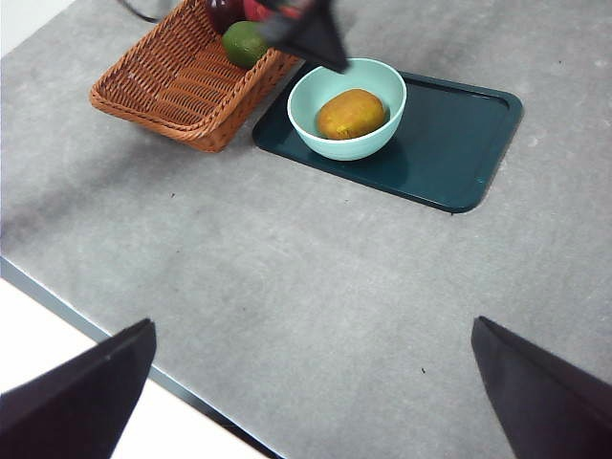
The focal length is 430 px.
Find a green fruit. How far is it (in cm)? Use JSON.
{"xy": [244, 40], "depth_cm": 52.3}
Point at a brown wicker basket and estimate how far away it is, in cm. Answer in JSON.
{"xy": [183, 80], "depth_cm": 57.8}
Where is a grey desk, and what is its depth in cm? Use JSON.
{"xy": [288, 269], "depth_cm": 40.8}
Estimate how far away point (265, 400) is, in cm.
34.9
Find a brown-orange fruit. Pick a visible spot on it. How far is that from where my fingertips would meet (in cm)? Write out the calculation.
Where the fingertips would meet: at (317, 331), depth ≈ 12.3 cm
Brown-orange fruit: at (351, 114), depth ≈ 44.3 cm
Forward = object depth - fingertip depth = 44.3 - 12.3 = 32.0 cm
Right of the fingertips ≈ 3.8 cm
Down from the fingertips ≈ -14.7 cm
Straight-line distance = sqrt(forward^2 + right^2 + down^2) = sqrt(32.0^2 + 3.8^2 + (-14.7)^2) = 35.4 cm
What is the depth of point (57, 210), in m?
0.503
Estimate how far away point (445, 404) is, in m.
0.324
